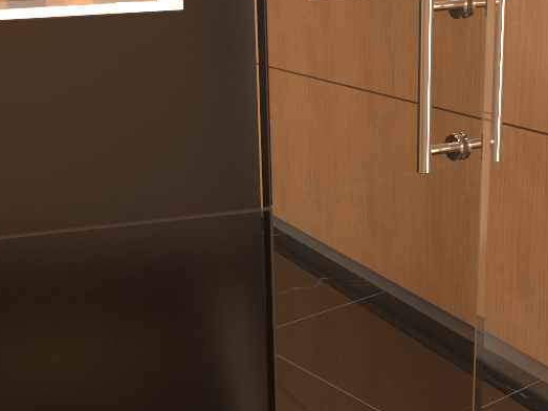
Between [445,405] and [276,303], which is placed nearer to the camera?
[445,405]

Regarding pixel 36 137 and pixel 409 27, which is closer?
pixel 409 27

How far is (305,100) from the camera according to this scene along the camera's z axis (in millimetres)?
2094

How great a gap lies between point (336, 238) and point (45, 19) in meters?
0.84

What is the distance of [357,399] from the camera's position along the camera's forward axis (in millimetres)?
2087

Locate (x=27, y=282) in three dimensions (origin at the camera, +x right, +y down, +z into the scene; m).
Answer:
(-0.61, 0.19, 2.29)

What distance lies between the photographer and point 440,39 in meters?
1.62

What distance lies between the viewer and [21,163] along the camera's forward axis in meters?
2.21

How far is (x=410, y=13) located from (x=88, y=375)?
129 cm

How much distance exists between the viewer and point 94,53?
2.19 metres

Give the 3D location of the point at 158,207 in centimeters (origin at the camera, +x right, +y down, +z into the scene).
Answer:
(-29, 0, 233)

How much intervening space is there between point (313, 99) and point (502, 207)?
158 cm

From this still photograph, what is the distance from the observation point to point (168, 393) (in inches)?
97.4

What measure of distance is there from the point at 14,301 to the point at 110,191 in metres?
0.36

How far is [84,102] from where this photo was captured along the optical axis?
2210mm

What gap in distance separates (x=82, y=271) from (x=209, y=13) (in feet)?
2.34

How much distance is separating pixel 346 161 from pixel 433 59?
1.27ft

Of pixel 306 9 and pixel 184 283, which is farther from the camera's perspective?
pixel 184 283

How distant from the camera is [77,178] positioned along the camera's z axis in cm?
226

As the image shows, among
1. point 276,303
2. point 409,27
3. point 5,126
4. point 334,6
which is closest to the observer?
point 409,27

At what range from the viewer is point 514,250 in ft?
11.2

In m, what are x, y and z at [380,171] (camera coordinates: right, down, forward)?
(0.21, -0.07, 1.86)

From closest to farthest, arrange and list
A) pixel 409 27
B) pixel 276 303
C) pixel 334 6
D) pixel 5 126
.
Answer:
pixel 409 27
pixel 334 6
pixel 5 126
pixel 276 303
